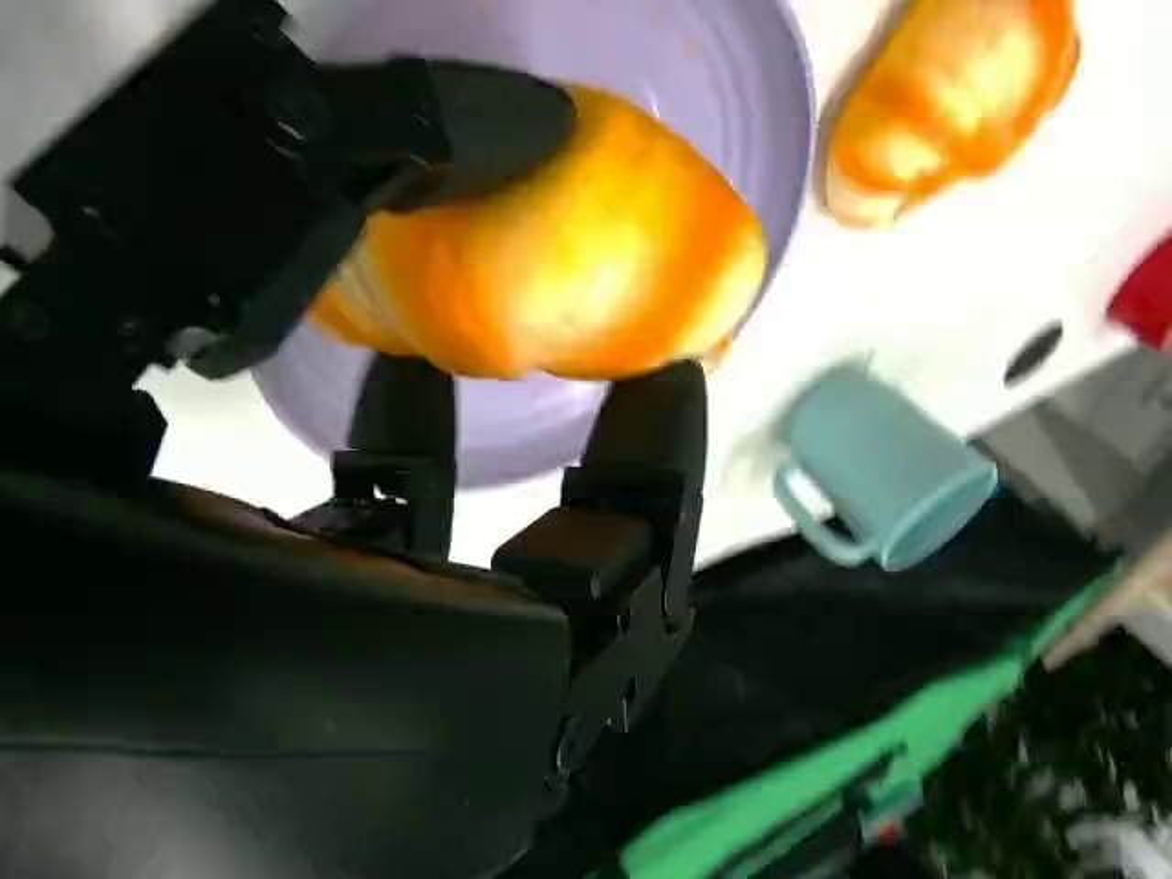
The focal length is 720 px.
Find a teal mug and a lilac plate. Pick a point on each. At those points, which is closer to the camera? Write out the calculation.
Teal mug: pixel (898, 477), depth ~ 36.0 cm
Lilac plate: pixel (718, 68), depth ~ 22.7 cm
Depths: 22.7 < 36.0
Answer: lilac plate
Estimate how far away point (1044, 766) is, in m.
3.363
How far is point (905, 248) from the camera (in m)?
0.358
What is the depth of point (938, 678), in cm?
75.6
